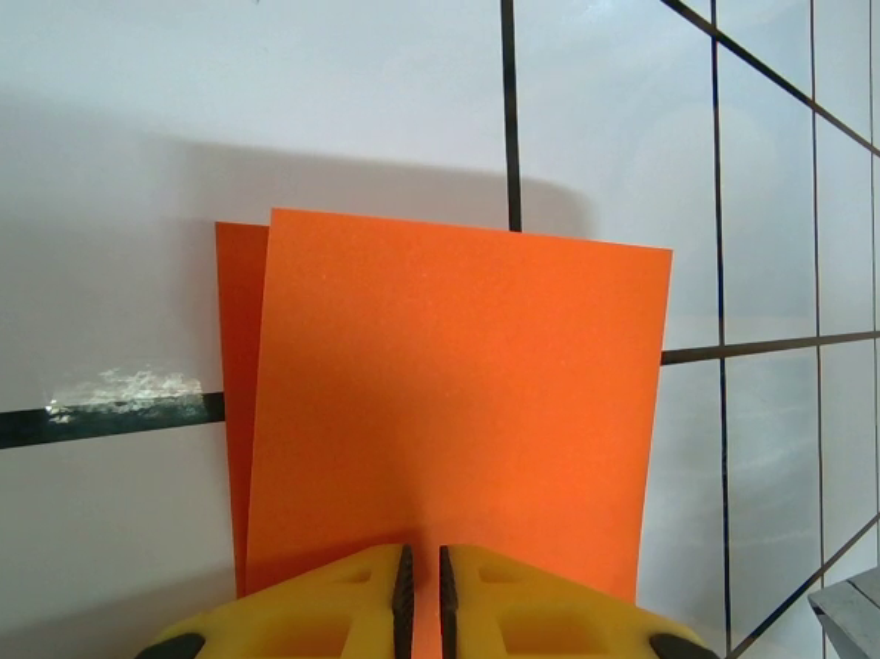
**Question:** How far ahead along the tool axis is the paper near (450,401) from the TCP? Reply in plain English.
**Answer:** The approach depth from the fingertips to the paper is about 0.5 inches.

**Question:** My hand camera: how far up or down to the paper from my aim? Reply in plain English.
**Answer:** Viewed through the wrist-mounted camera, the paper is displaced vertically from the gripper's boresight by 1.0 inches up.

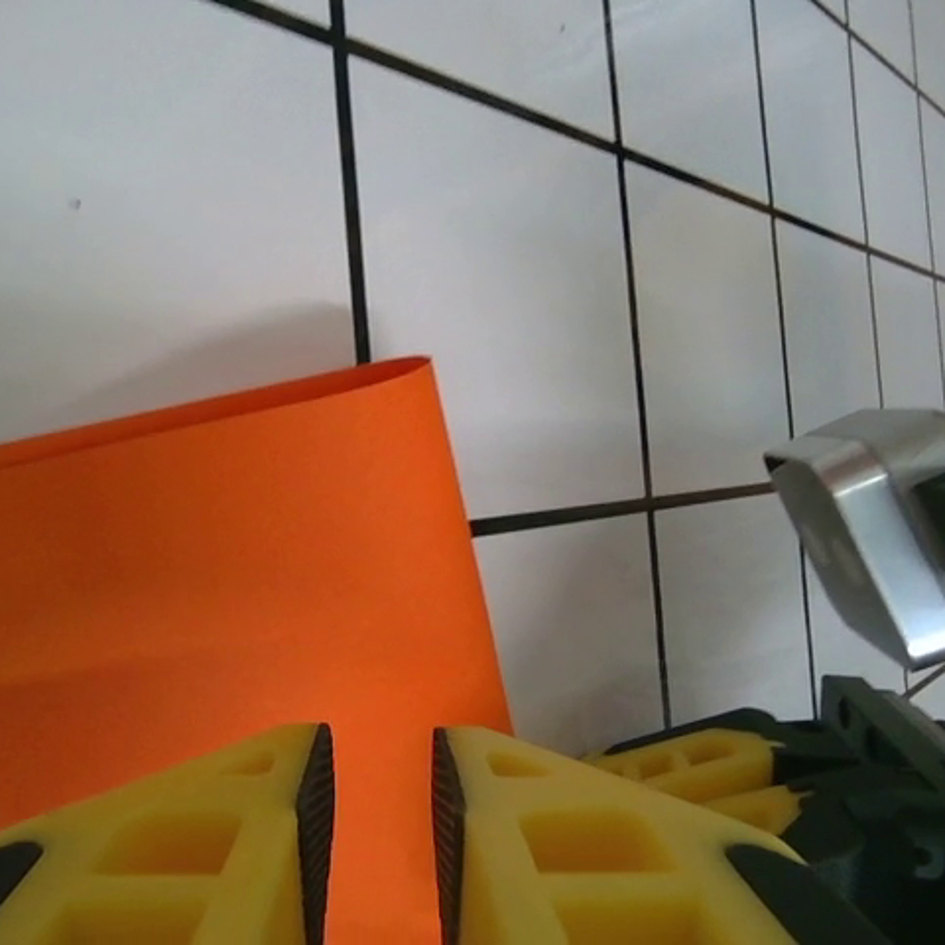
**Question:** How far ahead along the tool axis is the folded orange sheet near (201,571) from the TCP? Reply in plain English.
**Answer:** The approach depth from the fingertips to the folded orange sheet near (201,571) is about 1.5 inches.

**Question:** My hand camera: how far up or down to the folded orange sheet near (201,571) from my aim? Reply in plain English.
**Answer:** Viewed through the wrist-mounted camera, the folded orange sheet near (201,571) is displaced vertically from the gripper's boresight by 0.1 inches up.

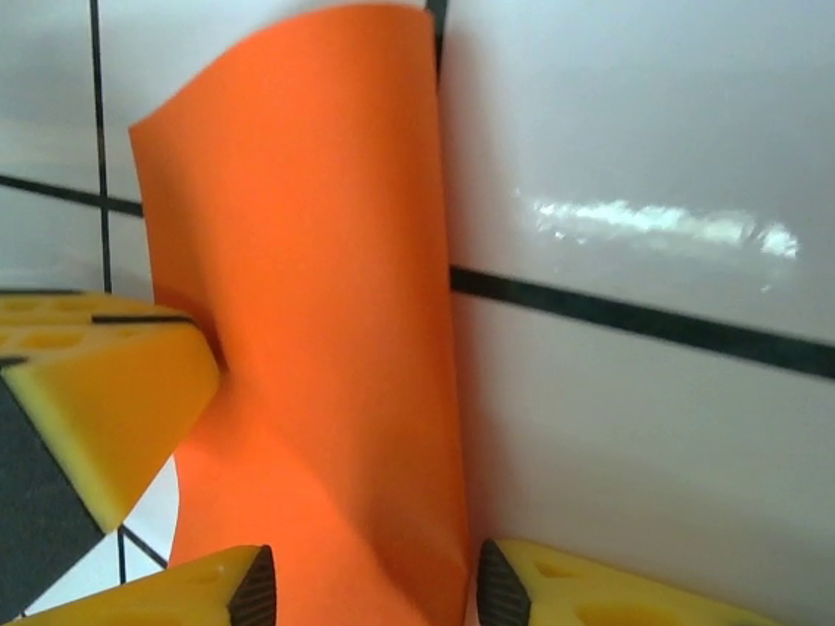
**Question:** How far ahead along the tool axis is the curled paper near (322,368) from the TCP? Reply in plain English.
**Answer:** The approach depth from the fingertips to the curled paper near (322,368) is about 0.7 inches.

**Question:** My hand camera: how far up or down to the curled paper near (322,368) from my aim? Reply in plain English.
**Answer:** Viewed through the wrist-mounted camera, the curled paper near (322,368) is displaced vertically from the gripper's boresight by 1.1 inches up.

